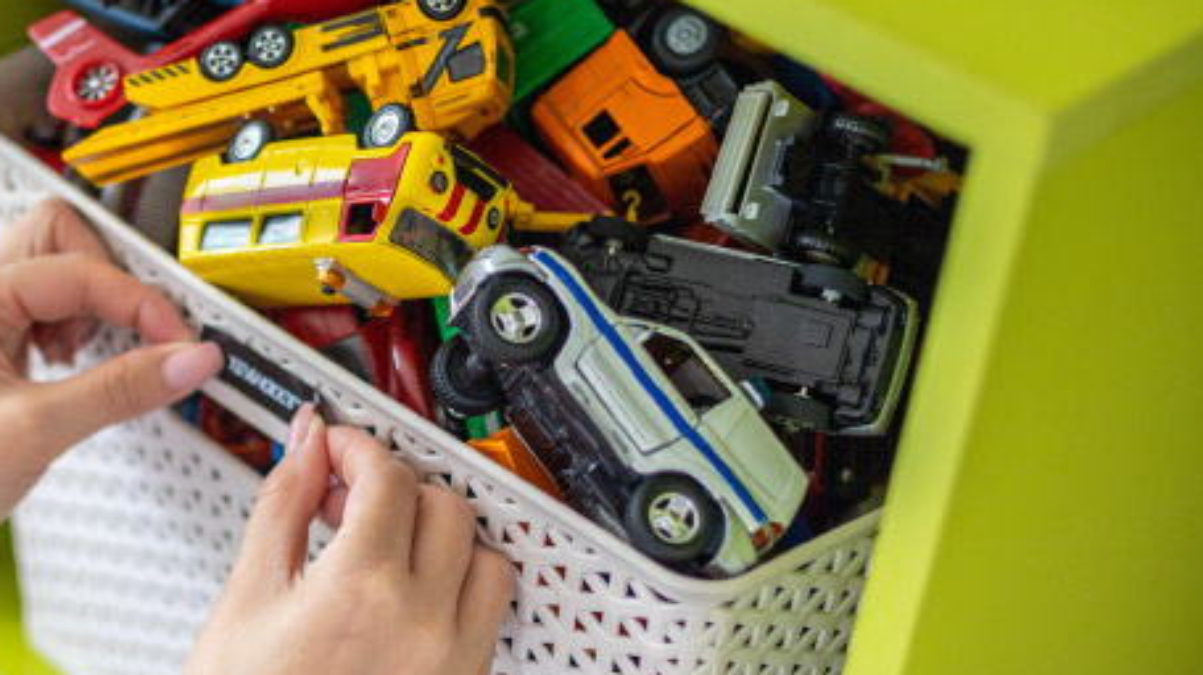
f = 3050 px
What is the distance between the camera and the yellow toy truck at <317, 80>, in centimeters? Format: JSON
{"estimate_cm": 97.8}
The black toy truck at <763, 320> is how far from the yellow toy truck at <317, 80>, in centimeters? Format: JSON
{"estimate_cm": 17.3}
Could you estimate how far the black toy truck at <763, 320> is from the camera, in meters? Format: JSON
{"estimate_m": 0.902}
